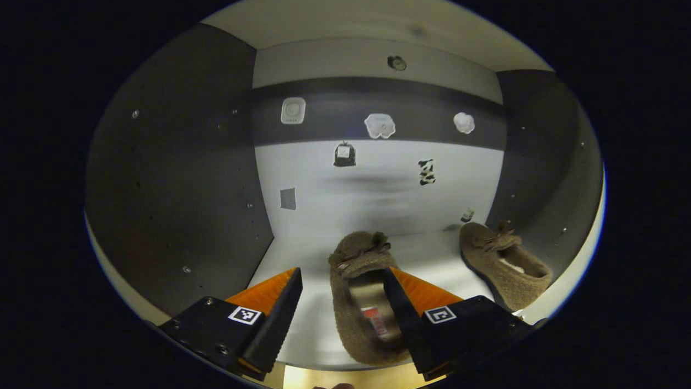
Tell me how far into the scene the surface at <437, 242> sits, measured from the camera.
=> about 290 millimetres
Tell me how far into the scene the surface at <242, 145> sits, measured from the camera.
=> about 220 millimetres
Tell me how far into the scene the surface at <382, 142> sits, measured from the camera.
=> about 257 millimetres
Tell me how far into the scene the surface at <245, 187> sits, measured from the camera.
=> about 234 millimetres
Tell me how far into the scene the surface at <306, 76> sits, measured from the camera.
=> about 210 millimetres
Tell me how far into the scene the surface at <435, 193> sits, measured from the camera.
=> about 293 millimetres
